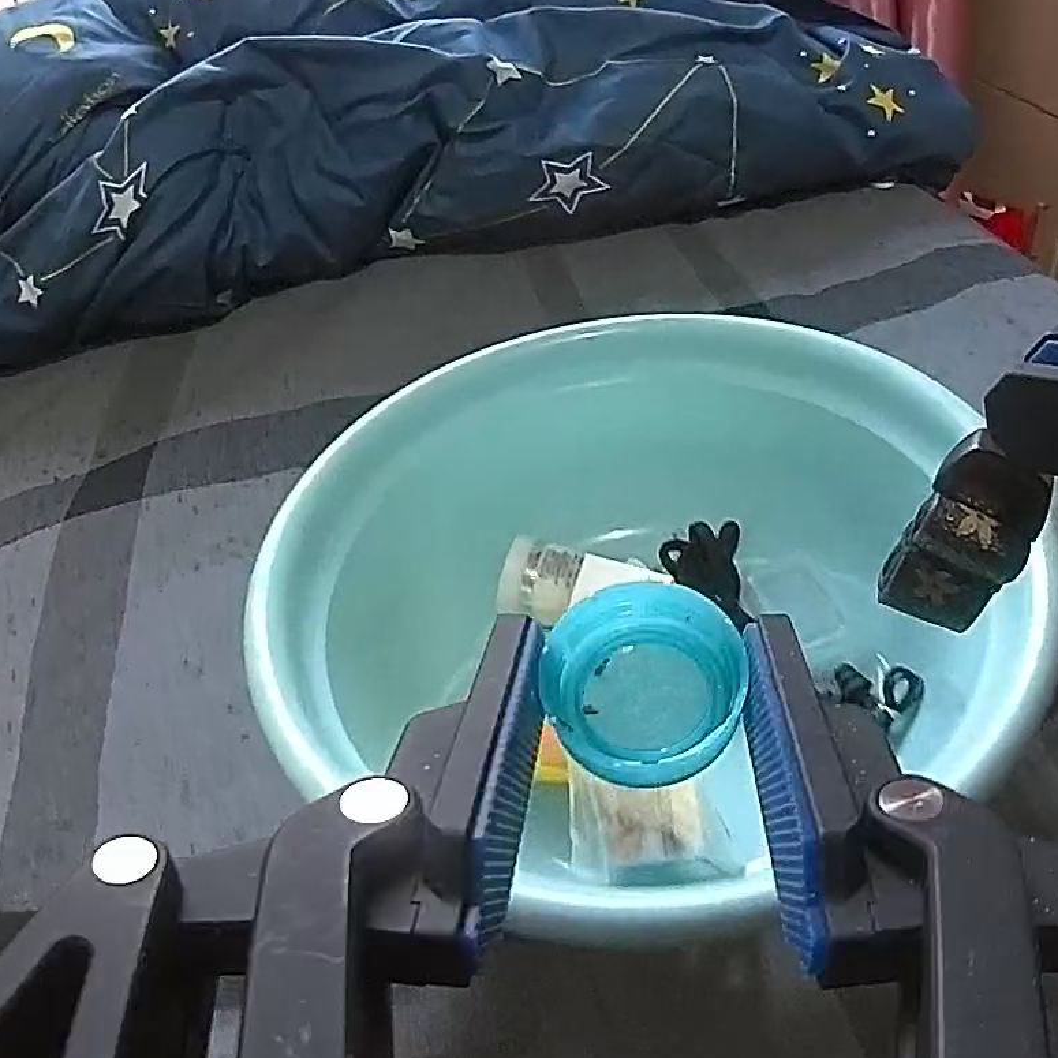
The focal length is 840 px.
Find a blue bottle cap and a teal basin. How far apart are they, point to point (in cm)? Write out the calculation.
Blue bottle cap: at (646, 666), depth: about 12.1 cm
Teal basin: at (608, 433), depth: about 37.9 cm
Difference in the image plane: about 3.5 cm
Depth difference = 37.9 - 12.1 = 25.8 cm
Total distance = sqrt(difference in the image plane^2 + depth difference^2) = sqrt(3.5^2 + 25.8^2) = 26.0 cm
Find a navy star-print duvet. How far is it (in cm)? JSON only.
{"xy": [153, 144], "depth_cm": 49.6}
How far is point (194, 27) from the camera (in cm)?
62.9
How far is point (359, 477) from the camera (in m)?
0.319
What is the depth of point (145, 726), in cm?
30.8
